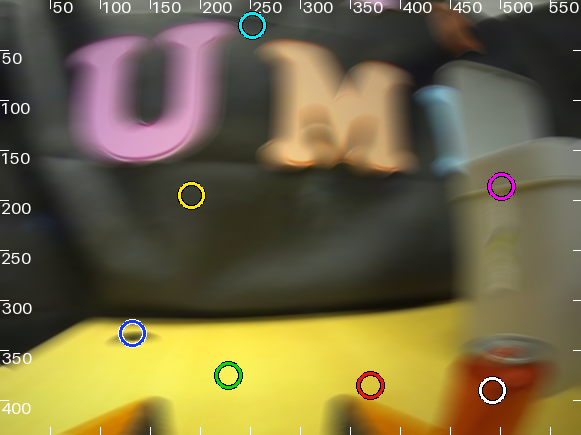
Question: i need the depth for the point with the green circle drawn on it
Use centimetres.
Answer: 34.5

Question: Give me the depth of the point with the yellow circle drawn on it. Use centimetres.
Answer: 55.6

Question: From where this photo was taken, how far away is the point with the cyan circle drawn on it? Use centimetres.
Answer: 57.4

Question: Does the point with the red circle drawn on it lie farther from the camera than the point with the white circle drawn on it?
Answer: yes

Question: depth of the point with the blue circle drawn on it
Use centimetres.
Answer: 50.0

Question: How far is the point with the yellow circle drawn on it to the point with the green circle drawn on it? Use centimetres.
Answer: 34.8

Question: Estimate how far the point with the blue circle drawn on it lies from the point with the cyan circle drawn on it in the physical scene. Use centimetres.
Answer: 71.7

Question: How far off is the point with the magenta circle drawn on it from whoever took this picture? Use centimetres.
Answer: 29.5

